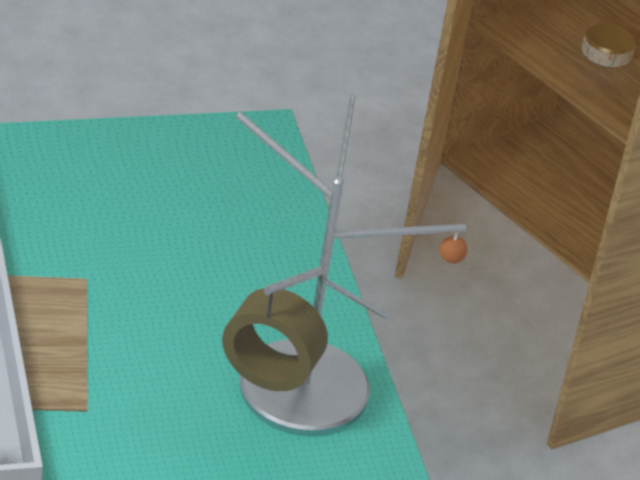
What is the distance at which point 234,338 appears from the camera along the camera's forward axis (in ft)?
7.854

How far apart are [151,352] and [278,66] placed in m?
1.630

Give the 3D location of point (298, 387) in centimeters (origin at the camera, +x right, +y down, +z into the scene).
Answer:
(-2.4, 16.4, 249.1)

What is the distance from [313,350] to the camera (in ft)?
7.779

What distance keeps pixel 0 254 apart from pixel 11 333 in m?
0.130

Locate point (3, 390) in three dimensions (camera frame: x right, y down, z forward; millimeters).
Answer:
(-345, 164, 2446)

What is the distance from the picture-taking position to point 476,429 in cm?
343.1

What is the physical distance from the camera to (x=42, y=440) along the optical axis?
240.0 centimetres

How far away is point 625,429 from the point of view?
347.2cm

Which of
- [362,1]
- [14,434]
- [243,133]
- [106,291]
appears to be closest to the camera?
[14,434]

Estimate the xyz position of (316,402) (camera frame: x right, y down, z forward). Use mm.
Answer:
(-4, 179, 2476)

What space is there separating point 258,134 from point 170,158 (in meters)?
0.491

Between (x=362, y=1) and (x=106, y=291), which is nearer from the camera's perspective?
(x=106, y=291)

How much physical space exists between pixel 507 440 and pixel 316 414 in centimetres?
100.9

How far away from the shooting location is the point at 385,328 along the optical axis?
11.750 feet

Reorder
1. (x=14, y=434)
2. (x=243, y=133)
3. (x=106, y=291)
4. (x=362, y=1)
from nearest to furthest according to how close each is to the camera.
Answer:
(x=14, y=434) → (x=106, y=291) → (x=243, y=133) → (x=362, y=1)

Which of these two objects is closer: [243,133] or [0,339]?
[0,339]

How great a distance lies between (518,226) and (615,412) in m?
0.493

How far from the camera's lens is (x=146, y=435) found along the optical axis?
242.5 cm

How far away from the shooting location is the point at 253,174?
2.793 meters

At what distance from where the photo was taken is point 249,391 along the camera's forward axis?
2476mm

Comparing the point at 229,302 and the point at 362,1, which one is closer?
the point at 229,302

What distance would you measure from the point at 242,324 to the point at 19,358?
0.240m
